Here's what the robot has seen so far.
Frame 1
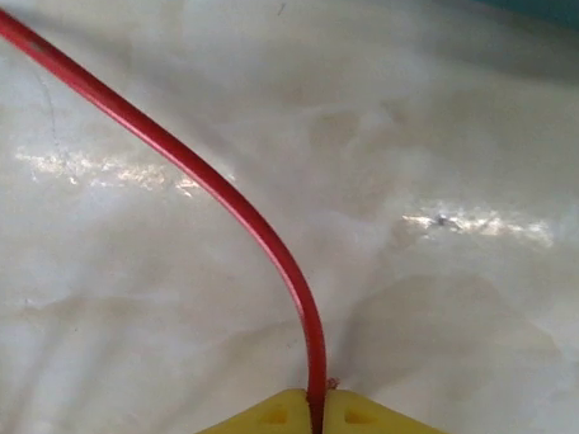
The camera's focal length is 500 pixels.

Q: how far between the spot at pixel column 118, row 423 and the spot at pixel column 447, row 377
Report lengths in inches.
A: 2.6 inches.
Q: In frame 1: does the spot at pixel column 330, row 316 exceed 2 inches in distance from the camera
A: Yes.
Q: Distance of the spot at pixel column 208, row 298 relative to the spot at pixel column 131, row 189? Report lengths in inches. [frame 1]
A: 1.0 inches.
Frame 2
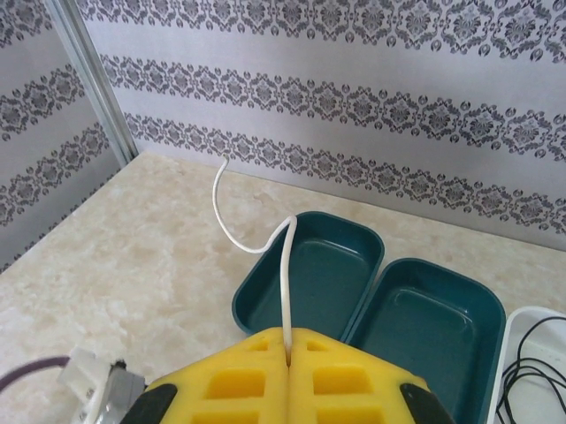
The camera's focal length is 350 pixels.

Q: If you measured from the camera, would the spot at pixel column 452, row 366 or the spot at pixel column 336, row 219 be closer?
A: The spot at pixel column 452, row 366.
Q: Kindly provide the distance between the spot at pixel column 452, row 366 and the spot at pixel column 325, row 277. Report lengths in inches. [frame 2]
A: 8.6 inches.
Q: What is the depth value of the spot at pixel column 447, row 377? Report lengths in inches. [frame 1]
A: 3.8 inches.
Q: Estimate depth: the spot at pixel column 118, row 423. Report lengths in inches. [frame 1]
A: 3.9 inches.
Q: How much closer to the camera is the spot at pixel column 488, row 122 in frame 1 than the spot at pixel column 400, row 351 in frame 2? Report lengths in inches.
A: 15.5 inches.
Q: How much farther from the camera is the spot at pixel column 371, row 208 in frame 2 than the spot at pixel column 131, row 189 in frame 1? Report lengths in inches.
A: 23.4 inches.
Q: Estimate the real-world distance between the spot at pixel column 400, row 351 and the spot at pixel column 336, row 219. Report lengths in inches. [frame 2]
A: 8.7 inches.
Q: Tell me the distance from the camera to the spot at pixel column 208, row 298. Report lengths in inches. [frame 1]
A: 3.8 inches.
